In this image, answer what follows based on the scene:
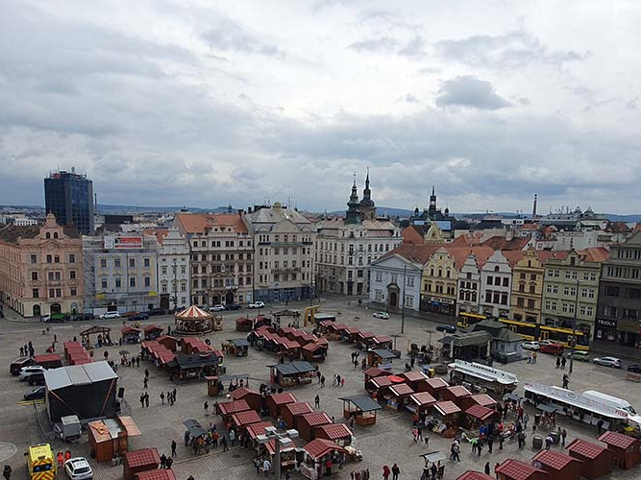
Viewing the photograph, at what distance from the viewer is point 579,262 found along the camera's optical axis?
67.8m

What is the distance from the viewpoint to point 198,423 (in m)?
35.6

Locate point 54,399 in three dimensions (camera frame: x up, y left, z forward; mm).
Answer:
(-11318, 18821, 34896)

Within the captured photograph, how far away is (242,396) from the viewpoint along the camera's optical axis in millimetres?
38896

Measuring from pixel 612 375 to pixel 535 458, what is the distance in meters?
28.7

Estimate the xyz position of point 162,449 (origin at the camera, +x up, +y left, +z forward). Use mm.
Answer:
(-13891, 10435, 33008)

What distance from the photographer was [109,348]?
58.8m

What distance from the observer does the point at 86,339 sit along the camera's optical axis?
192ft

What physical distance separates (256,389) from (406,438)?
48.8 ft

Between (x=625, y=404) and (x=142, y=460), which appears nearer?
(x=142, y=460)

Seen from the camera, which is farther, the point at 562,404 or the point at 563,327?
the point at 563,327

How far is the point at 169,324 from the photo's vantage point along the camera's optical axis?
73.1m

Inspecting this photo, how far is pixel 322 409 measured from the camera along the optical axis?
1625 inches

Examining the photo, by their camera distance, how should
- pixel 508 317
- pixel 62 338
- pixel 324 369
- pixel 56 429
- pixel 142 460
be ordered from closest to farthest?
1. pixel 142 460
2. pixel 56 429
3. pixel 324 369
4. pixel 62 338
5. pixel 508 317

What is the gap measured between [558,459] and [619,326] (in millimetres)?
40484

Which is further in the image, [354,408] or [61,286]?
[61,286]

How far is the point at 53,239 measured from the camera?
75.6m

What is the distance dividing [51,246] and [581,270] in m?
75.3

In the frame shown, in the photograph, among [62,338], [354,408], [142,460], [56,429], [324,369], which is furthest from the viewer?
[62,338]

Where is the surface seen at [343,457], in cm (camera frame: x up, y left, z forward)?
(-1378, -143, 3217)

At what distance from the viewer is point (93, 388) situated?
36016 mm

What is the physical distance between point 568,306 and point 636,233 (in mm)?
12192

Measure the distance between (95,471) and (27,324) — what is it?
4879 cm
